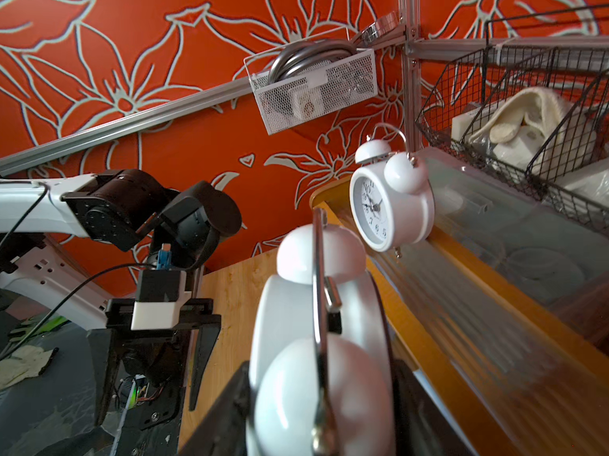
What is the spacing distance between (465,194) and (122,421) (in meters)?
0.76

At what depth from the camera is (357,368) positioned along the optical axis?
70mm

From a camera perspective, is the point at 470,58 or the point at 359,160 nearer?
the point at 359,160

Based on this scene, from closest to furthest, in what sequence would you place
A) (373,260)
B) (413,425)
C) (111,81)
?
(413,425)
(373,260)
(111,81)

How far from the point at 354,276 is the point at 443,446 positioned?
0.170ft

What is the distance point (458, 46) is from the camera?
493 millimetres

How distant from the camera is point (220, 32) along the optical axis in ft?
1.90

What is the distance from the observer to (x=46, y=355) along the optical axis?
2.446 feet

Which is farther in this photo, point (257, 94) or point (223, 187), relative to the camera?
point (223, 187)

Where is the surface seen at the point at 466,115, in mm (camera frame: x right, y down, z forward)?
(242, -156, 376)

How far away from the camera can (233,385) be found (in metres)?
0.08

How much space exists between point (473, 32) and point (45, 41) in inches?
32.23

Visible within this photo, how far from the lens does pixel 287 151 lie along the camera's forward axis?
29.33 inches

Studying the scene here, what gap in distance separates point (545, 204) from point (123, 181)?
49.3 cm

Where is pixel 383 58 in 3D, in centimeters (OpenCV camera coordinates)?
(20.6, -41.3, 67.1)

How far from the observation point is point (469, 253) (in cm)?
24.4

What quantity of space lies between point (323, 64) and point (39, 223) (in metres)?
0.49

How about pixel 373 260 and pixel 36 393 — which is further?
pixel 36 393

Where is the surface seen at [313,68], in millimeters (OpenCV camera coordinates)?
(20, -285, 503)

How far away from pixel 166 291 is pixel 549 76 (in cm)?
53.3

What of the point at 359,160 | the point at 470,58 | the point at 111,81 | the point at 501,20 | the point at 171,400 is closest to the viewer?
the point at 359,160

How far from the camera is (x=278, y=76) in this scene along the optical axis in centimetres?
50.7

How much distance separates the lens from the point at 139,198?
32.4 centimetres
